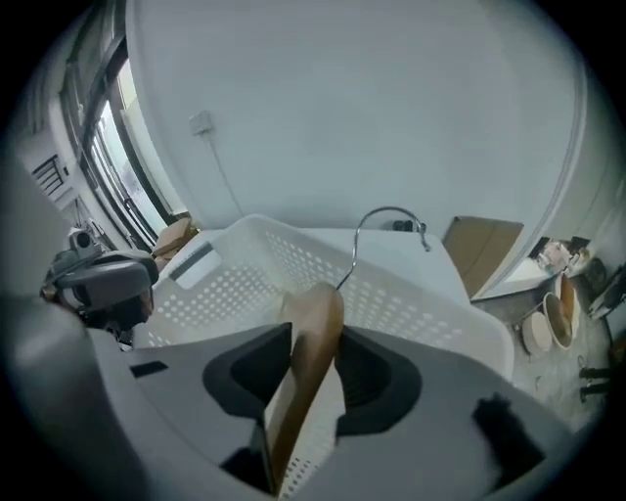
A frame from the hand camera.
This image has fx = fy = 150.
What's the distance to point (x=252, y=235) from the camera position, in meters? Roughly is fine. Maybe 0.25 m.
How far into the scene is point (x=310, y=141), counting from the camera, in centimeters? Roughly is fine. Approximately 45 cm.
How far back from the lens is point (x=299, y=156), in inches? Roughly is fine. Depth: 19 in.
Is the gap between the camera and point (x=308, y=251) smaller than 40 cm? Yes.
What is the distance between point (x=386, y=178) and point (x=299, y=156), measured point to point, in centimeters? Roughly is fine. That's roughly 34 cm.
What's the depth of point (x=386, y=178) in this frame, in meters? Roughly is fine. The depth is 0.50 m.
